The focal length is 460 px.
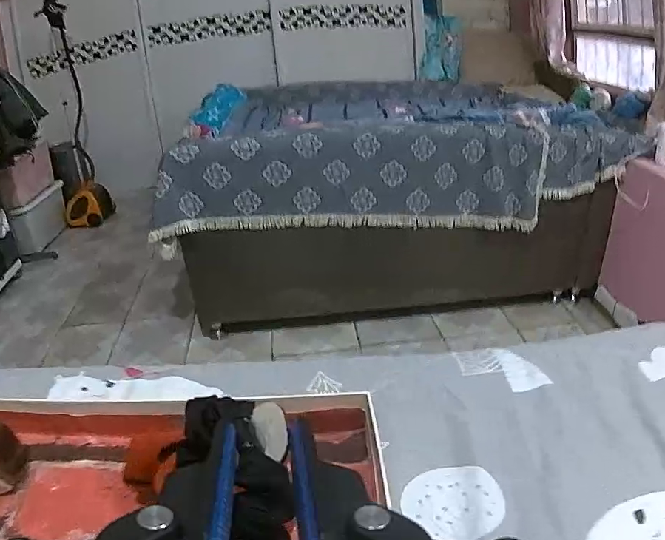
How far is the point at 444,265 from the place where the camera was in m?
1.604

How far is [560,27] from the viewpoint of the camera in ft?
8.585

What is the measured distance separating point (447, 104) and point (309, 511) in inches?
120.41

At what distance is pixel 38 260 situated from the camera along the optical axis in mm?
2356

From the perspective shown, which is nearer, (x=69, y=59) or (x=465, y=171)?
(x=465, y=171)

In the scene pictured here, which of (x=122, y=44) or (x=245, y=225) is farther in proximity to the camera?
(x=122, y=44)

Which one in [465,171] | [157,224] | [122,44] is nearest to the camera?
[157,224]

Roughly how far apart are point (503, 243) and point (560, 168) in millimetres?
355

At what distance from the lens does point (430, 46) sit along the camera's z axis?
3083 millimetres

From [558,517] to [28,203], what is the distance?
2940 millimetres

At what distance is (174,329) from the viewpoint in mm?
1689

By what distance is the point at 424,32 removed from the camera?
3.044 metres

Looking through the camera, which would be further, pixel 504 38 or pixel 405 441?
pixel 504 38

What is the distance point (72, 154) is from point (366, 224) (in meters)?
2.339

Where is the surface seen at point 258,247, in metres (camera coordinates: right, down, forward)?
(-0.239, -0.075, 1.472)

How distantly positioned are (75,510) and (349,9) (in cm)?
339.1

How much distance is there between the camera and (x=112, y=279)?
82.15 inches

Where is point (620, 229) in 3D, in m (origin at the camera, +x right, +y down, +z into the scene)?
(1.145, -0.182, 1.538)

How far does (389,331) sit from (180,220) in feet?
2.737

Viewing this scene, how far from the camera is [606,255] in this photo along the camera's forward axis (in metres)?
1.665

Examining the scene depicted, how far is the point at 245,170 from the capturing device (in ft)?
4.386

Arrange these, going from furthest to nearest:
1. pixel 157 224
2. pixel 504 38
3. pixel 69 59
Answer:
pixel 504 38
pixel 69 59
pixel 157 224

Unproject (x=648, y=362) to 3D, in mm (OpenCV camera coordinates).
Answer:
(271, 68, 312)
